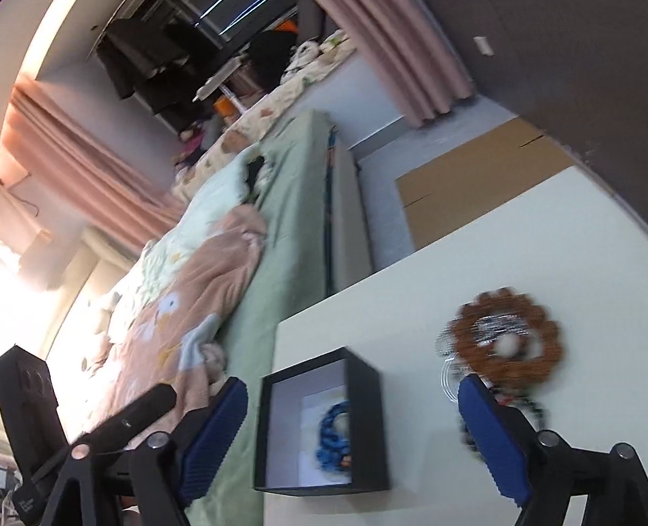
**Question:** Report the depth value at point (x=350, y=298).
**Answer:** 37 cm from the camera.

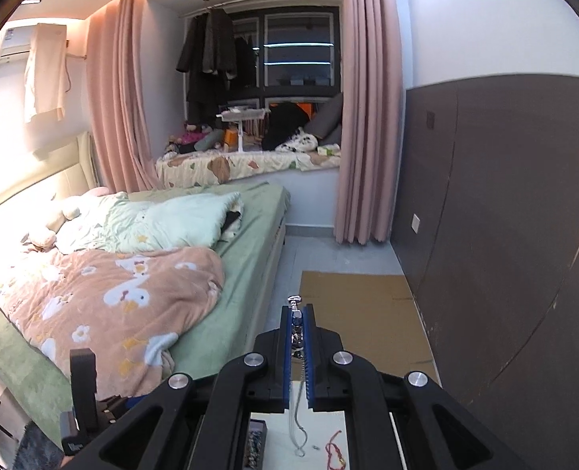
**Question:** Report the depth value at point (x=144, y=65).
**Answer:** 148 cm from the camera.

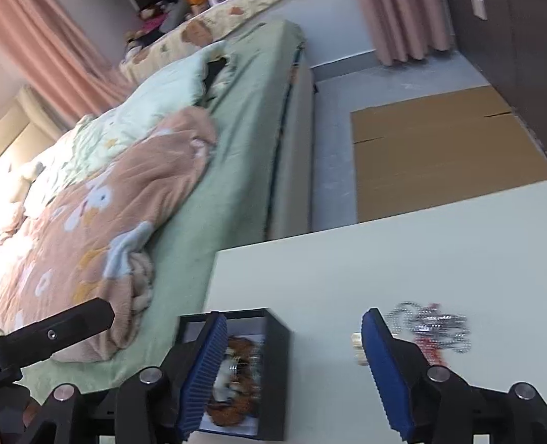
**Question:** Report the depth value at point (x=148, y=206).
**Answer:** 54 cm from the camera.

